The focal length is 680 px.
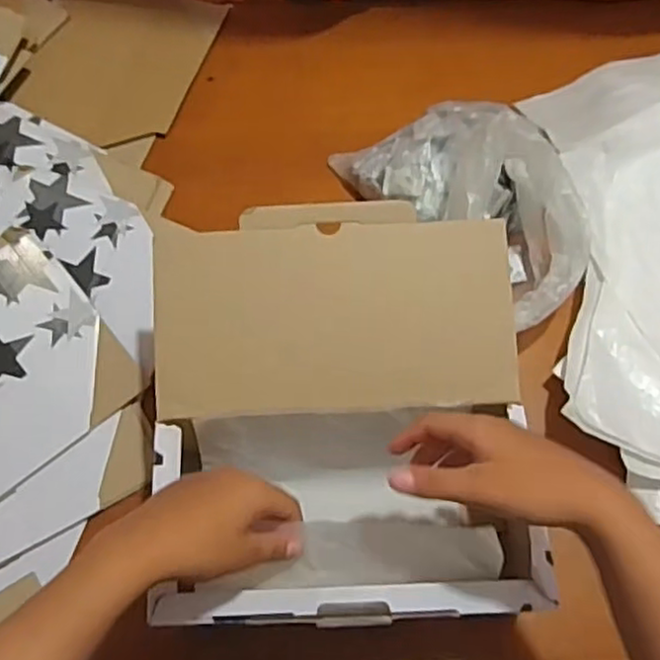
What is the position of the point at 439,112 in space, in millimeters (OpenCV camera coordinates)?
(109, -219, 691)

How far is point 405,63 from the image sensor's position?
2.650 ft

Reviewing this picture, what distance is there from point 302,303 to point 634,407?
0.990 ft

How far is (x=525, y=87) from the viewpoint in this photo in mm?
795

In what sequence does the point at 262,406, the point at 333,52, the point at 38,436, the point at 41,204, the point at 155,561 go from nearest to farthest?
the point at 155,561 < the point at 262,406 < the point at 38,436 < the point at 41,204 < the point at 333,52

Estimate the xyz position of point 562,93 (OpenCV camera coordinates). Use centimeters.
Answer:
(26.2, -26.7, 78.4)

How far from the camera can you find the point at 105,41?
781 millimetres

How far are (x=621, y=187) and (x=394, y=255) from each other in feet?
0.98

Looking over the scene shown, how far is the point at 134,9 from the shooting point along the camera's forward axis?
32.01 inches

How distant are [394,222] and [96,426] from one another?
1.033 ft

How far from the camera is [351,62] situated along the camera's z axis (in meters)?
0.81

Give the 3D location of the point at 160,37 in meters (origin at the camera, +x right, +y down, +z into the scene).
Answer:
(-0.201, -0.347, 0.801)

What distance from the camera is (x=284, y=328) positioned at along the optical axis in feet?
1.73

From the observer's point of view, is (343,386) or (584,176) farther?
(584,176)

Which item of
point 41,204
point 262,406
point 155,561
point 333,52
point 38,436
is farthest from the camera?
point 333,52

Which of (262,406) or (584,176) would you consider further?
(584,176)

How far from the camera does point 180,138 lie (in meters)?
0.76

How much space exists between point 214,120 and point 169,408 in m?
0.40

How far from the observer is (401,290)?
53.2 cm

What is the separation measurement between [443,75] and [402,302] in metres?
0.39

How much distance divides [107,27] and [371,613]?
70.2cm

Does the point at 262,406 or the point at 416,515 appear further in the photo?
the point at 416,515

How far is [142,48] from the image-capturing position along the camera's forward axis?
30.98 inches
